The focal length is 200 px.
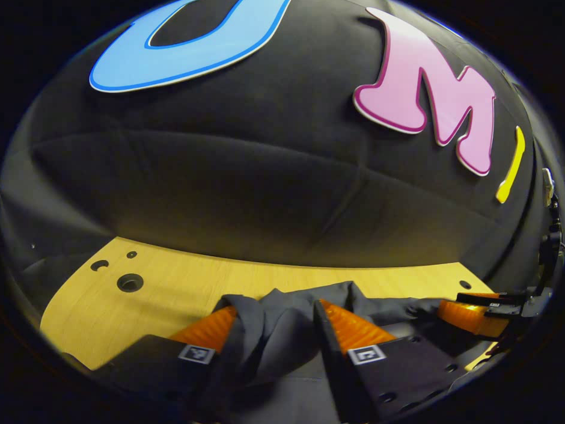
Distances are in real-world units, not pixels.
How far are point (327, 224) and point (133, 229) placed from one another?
0.37 m

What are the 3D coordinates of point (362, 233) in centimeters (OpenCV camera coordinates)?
(13.7, 4.0, 30.6)

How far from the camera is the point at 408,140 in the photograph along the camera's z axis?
0.20m

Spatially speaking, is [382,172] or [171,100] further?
[382,172]

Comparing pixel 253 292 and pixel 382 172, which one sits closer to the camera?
pixel 382 172

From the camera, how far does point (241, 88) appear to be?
6.69 inches

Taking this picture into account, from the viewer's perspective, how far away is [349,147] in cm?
21.8

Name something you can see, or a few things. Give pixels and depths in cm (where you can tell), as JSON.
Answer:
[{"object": "wooden tabletop", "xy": [157, 291], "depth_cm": 23.5}, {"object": "grey garment", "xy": [283, 334]}]

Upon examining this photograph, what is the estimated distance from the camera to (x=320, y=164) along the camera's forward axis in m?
0.23

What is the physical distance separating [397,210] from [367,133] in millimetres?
154

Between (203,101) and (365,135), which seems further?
(365,135)

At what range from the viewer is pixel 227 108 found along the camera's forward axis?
184 mm

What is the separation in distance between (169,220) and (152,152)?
0.14 meters

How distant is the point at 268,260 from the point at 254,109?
11.38 inches

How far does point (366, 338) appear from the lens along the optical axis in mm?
76

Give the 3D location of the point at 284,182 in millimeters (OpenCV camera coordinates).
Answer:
(2, -43, 247)

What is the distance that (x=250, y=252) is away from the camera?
33.9 cm

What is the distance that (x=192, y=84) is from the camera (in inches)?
6.22
